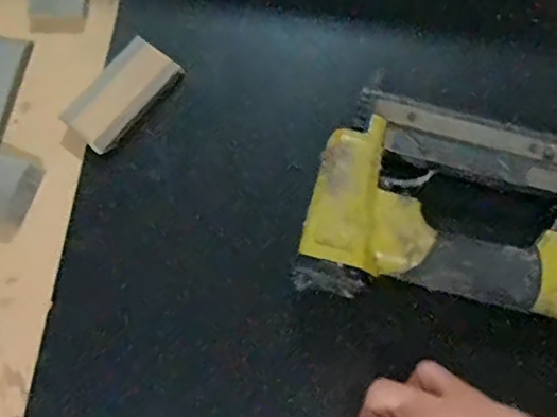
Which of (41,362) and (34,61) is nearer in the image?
(41,362)

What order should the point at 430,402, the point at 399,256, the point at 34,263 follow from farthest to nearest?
the point at 34,263
the point at 399,256
the point at 430,402

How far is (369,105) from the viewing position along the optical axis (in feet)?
1.245

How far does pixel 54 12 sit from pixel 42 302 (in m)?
0.210

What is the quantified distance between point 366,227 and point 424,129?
0.078 meters

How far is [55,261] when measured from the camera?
39.8cm

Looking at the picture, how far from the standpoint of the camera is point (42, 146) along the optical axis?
16.42 inches

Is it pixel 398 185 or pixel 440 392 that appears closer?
pixel 440 392

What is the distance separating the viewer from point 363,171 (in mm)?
363

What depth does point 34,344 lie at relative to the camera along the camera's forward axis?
385 millimetres

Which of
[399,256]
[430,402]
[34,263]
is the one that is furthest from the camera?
[34,263]

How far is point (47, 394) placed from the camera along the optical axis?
14.94 inches

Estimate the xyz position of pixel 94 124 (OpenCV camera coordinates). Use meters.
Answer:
(-0.122, -0.056, 0.405)

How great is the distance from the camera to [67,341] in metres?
0.389

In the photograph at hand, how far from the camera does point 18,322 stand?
390 mm

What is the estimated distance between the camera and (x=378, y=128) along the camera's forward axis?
1.220 ft

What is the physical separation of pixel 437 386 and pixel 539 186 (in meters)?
0.143

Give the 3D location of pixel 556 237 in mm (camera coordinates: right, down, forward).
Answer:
(171, 18, 353)

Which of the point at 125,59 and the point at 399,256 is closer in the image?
the point at 399,256

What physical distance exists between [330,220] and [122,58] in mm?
191

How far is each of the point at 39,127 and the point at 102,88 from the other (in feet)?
0.168

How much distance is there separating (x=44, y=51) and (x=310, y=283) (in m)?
0.256

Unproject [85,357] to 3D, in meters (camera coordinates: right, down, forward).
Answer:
(-0.121, 0.094, 0.391)
